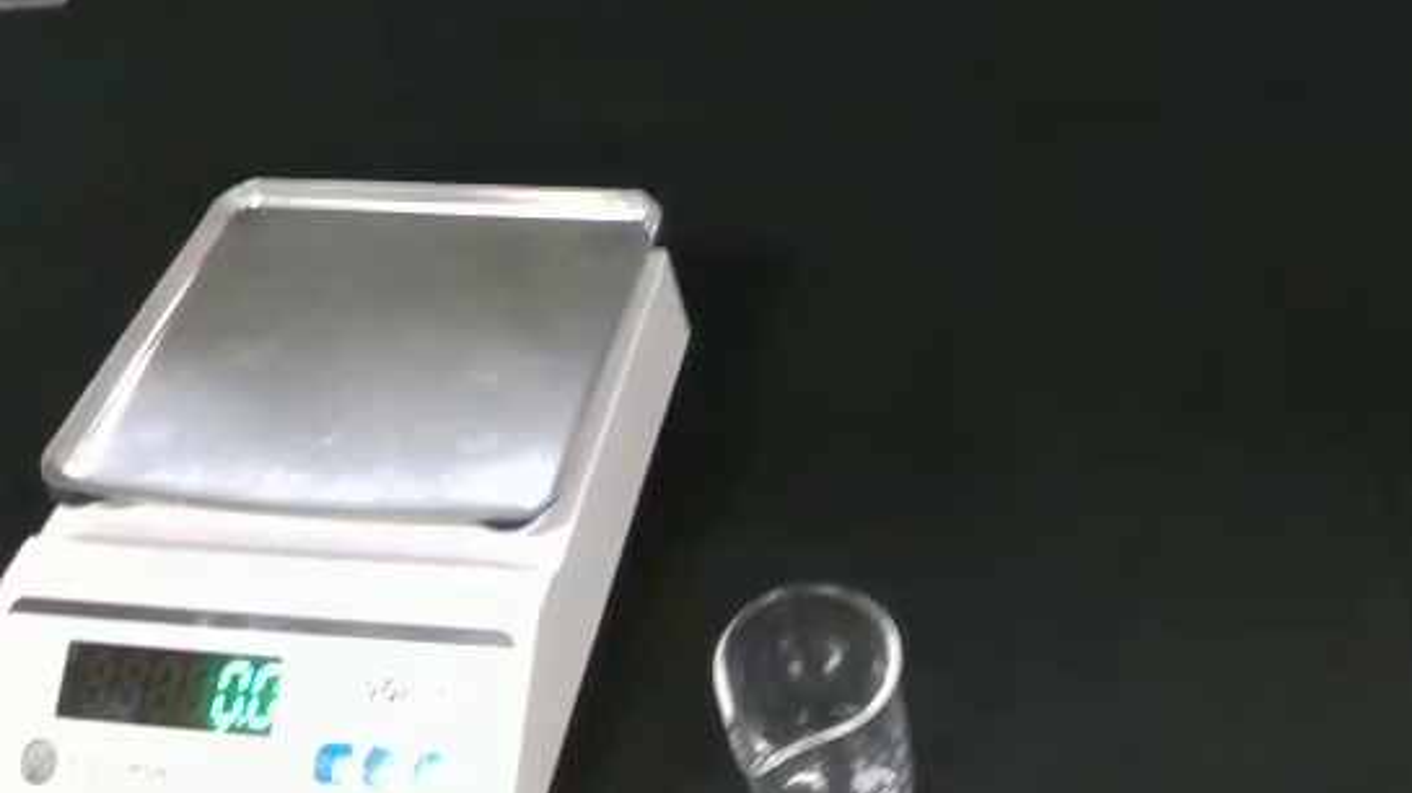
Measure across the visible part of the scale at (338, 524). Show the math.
Real size ≈ 19.4 cm
Edges: (57, 430), (607, 600)
Size in the image = √((607 − 57)² + (600 − 430)²) = 576 px
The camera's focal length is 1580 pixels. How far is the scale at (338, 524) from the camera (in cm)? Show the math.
Distance from the camera = focal length × real size / size in the image = 1580 × 19.4 / 576 = 53.2 cm
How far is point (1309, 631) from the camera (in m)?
0.527
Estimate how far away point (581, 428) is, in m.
0.531
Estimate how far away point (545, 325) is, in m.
0.568
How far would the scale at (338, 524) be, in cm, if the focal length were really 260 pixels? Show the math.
Distance from the camera = focal length × real size / size in the image = 260 × 19.4 / 576 = 8.8 cm
